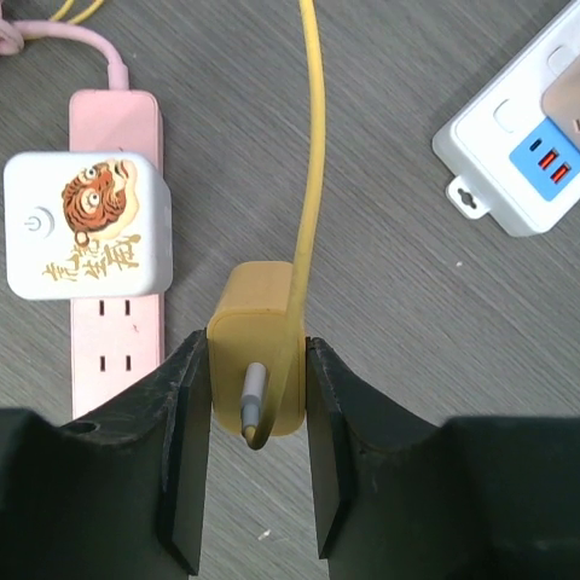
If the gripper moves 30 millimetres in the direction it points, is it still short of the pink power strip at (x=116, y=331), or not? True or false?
True.
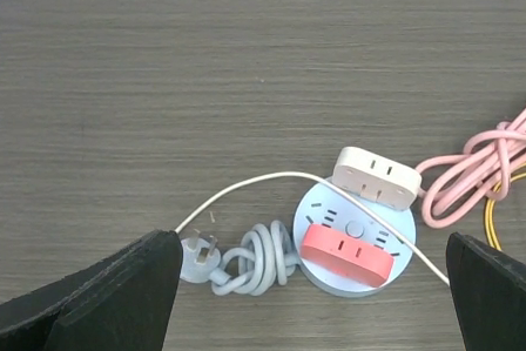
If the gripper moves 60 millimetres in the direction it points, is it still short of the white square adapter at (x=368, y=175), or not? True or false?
True.
